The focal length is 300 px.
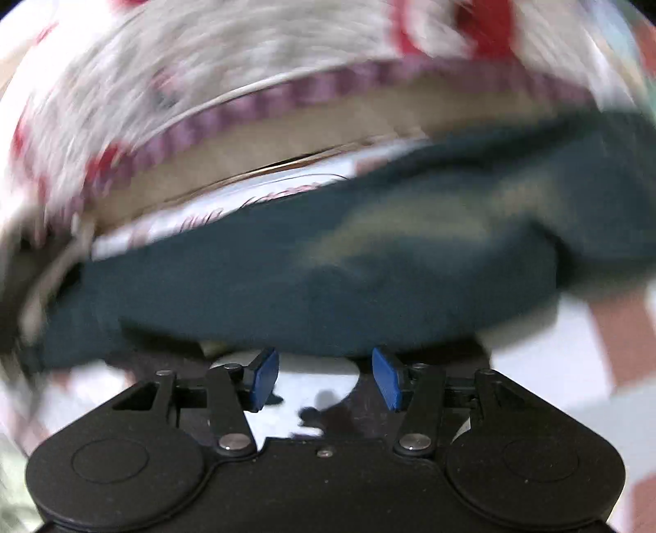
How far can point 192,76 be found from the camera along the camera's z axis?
1.103 ft

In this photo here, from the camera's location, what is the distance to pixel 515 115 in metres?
0.337

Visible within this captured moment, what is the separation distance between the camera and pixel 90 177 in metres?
0.454

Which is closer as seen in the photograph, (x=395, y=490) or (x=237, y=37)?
(x=395, y=490)

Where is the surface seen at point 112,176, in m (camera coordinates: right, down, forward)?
(-0.409, -0.210, 0.459)

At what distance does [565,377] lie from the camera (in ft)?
0.486

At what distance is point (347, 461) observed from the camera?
5.2 centimetres

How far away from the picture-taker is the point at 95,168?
17.36 inches

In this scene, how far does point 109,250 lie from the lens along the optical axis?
536 mm

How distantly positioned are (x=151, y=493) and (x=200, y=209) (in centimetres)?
49.6

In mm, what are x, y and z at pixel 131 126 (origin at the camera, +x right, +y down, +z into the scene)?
(-329, -271, 394)

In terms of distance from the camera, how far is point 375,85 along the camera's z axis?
33.9 cm

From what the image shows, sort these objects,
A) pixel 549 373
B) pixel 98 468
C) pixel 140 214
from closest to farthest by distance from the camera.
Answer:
pixel 98 468 < pixel 549 373 < pixel 140 214

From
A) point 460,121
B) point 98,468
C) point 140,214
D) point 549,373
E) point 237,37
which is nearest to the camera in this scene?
point 98,468

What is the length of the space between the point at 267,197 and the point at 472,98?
33.0cm

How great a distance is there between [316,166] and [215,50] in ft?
0.774

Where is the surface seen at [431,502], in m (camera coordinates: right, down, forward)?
(0.018, 0.037, 0.040)

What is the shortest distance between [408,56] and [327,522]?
0.407 m

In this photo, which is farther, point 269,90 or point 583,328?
point 269,90

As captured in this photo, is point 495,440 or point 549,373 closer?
point 495,440

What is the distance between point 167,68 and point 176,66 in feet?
0.057

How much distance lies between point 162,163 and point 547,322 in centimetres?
58.0

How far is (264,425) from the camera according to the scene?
204 mm
